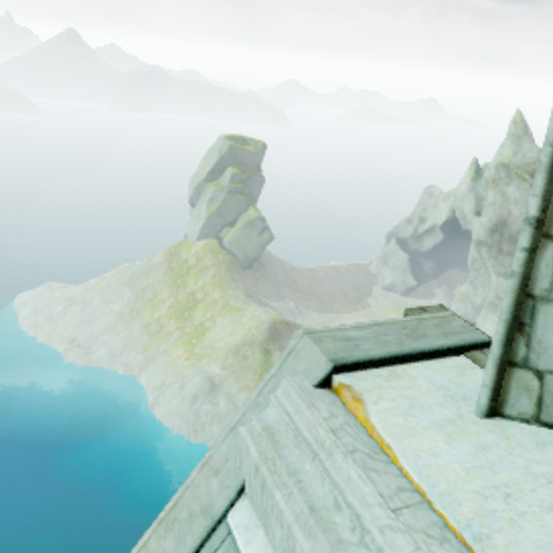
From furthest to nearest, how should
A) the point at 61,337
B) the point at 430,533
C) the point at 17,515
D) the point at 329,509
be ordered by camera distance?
the point at 61,337, the point at 17,515, the point at 329,509, the point at 430,533

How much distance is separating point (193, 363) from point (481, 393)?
241ft

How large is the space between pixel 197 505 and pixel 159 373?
249 feet

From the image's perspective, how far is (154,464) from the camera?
70.0 metres

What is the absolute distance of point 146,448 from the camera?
237ft

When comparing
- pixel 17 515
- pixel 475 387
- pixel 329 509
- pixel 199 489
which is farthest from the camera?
pixel 17 515

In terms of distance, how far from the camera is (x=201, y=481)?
15.3 ft

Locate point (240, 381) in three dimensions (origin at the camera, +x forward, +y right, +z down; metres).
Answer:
(72.24, -2.91, 10.21)

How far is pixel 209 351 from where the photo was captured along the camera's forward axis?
76.9m

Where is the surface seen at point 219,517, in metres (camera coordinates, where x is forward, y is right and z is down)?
(4.32, -0.27, 1.38)

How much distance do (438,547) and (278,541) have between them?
1058 mm

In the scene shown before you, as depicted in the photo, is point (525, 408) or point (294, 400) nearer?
point (525, 408)

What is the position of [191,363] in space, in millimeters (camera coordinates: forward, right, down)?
(76481, -8258, 8658)

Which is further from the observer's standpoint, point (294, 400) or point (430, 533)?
point (294, 400)

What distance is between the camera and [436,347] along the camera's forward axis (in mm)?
4488

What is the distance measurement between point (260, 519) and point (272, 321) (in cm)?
7311

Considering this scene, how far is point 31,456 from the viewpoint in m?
75.9

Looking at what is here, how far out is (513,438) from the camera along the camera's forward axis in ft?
11.7

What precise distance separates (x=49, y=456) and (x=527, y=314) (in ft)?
252

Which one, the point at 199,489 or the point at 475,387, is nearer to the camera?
the point at 475,387

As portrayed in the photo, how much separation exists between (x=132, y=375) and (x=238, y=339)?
1388 centimetres

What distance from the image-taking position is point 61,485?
232 ft

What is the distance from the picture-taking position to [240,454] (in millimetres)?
4391
